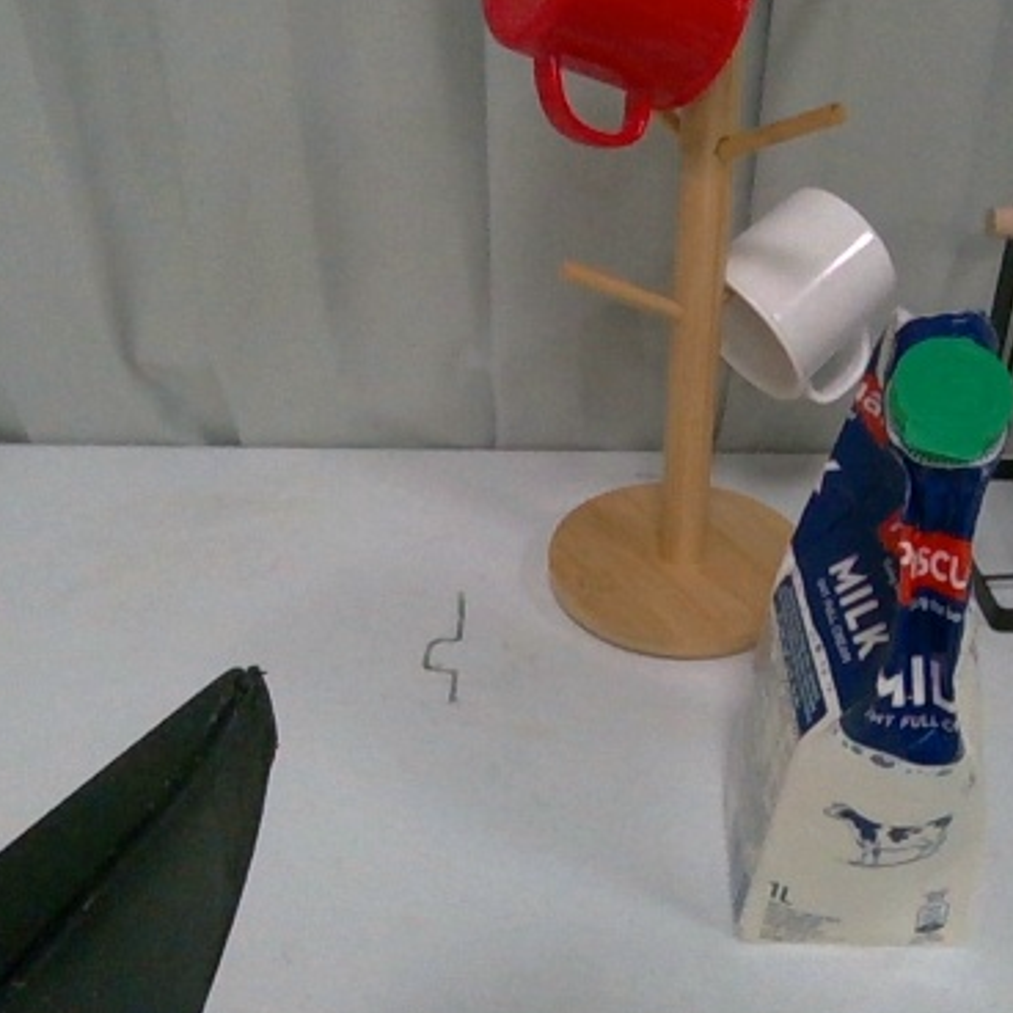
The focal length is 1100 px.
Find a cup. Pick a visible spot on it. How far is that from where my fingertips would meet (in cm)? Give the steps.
Where the fingertips would meet: pixel (697, 680), depth ≈ 10.2 cm
Cup: pixel (810, 273), depth ≈ 45.8 cm
Ahead = object depth - fingertip depth = 45.8 - 10.2 = 35.6 cm
Right of the fingertips ≈ 7.9 cm
Down from the fingertips ≈ -9.4 cm
Total distance = √(ahead² + right² + down²) = √(35.6² + 7.9² + (-9.4)²) = 37.7 cm
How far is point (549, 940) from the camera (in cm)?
36.4
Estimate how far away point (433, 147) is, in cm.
50.9
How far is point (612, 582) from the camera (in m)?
0.51
